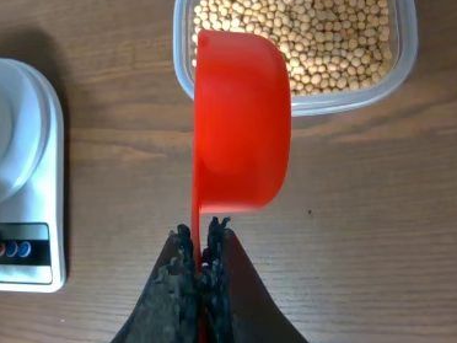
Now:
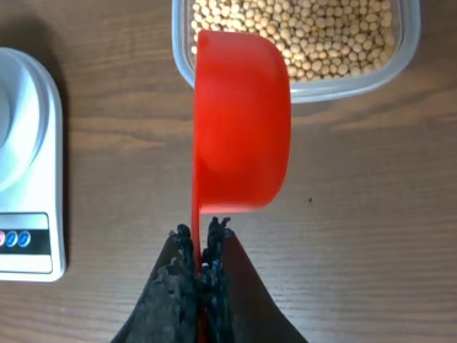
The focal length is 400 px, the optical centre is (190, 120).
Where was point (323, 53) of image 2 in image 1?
[322, 67]
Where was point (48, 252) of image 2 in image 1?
[48, 263]
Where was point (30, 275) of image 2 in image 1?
[30, 286]
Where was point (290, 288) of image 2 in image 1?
[290, 300]
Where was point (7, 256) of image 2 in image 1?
[8, 266]
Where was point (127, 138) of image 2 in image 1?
[128, 149]
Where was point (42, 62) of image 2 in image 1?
[44, 73]
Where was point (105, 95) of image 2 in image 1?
[106, 106]
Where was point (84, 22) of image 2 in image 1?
[86, 34]
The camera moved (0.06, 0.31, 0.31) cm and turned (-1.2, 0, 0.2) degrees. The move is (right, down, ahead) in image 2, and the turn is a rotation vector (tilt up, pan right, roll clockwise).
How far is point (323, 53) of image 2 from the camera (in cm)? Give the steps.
Same point in image 1: (322, 67)
Lens distortion: small
Without the rotation = (322, 67) rotated by (1.2, 0, -0.2) degrees = (322, 58)
Parallax in y = 58 − 53 = 5 px, too small to triangulate
Estimated depth ≈ 27.6 cm
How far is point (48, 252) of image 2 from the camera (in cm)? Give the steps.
Same point in image 1: (48, 263)
Lens distortion: small
Without the rotation = (48, 263) rotated by (1.2, 0, -0.2) degrees = (50, 254)
Parallax in x = 50 − 48 = 2 px, too small to triangulate
Estimated depth ≈ 35.4 cm
